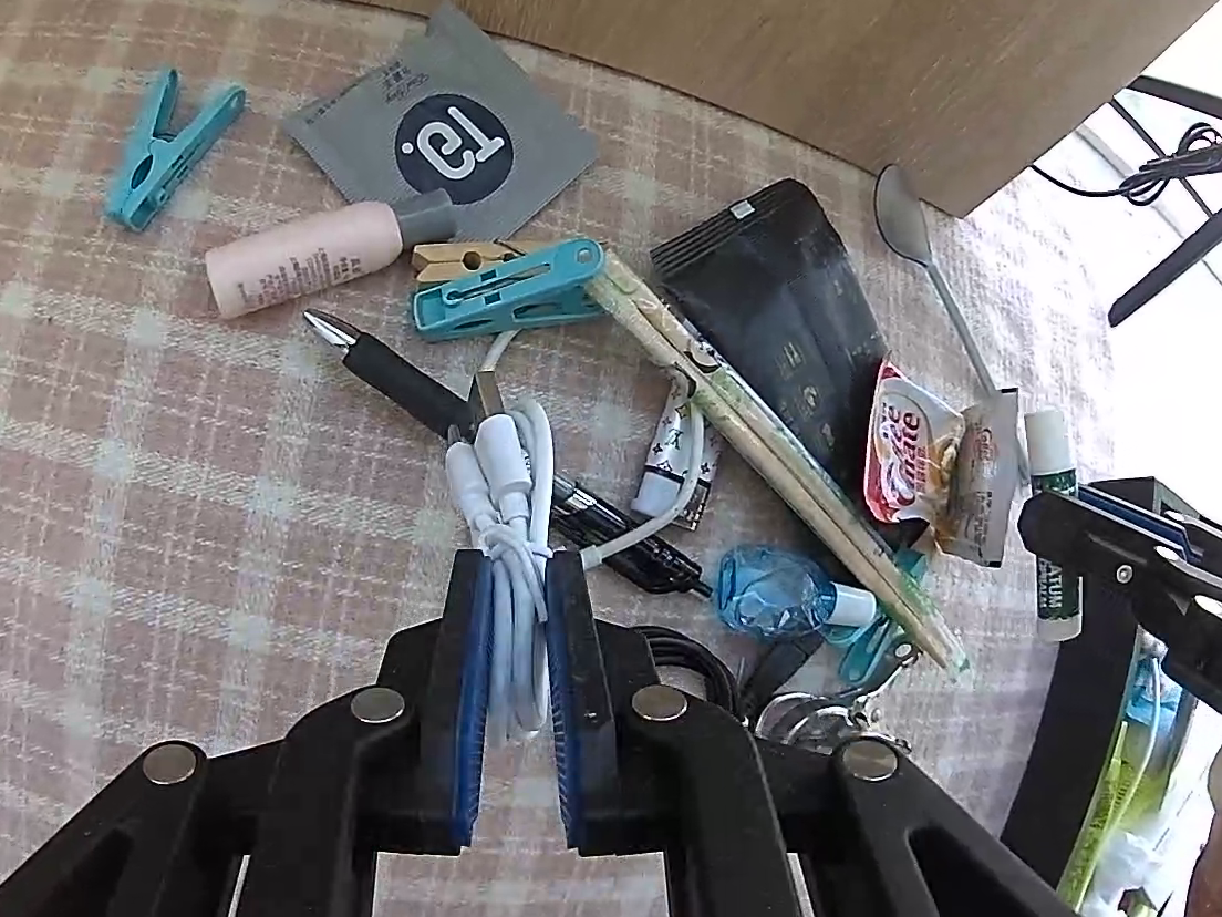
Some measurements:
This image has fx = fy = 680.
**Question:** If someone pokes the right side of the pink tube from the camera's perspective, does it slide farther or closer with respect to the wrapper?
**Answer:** Farther

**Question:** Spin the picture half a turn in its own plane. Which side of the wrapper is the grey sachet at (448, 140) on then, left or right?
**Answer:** Right

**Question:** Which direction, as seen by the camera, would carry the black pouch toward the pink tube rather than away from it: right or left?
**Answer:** Left

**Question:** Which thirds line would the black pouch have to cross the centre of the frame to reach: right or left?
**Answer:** Left

